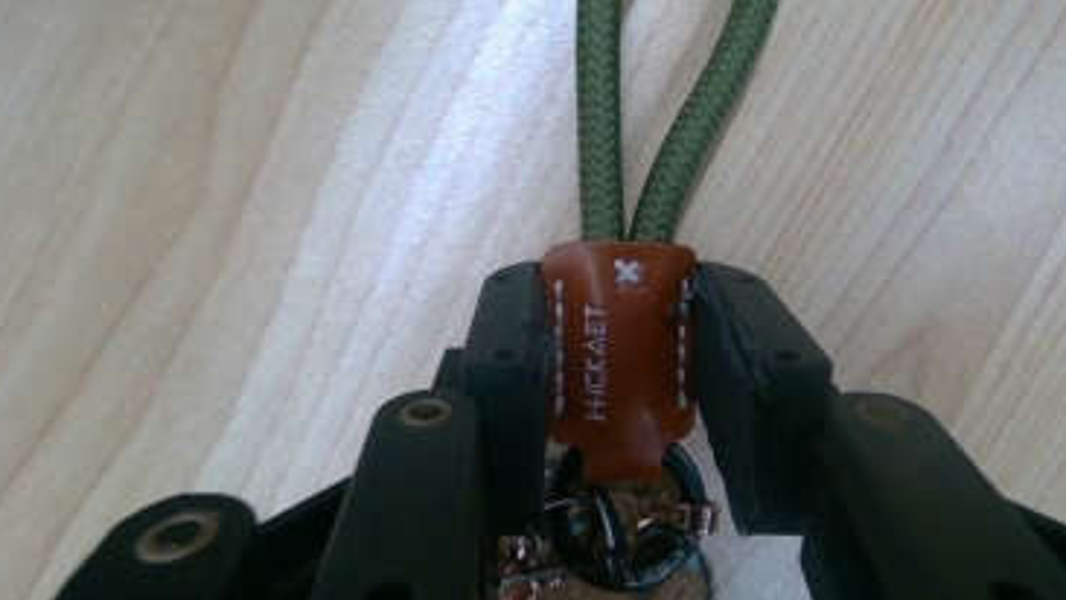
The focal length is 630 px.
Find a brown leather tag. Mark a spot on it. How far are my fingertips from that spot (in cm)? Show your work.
Where the fingertips would meet: at (607, 299), depth: about 10.8 cm
Brown leather tag: at (616, 283), depth: about 8.6 cm
Forward = object depth - fingertip depth = 8.6 - 10.8 = -2.2 cm
Right of the fingertips: about 0.0 cm
Down from the fingertips: about -0.1 cm
Distance = sqrt(forward^2 + right^2 + down^2) = sqrt((-2.2)^2 + 0.0^2 + (-0.1)^2) = 2.2 cm
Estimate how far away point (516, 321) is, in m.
0.084
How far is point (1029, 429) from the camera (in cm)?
11.6
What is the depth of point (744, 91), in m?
0.111
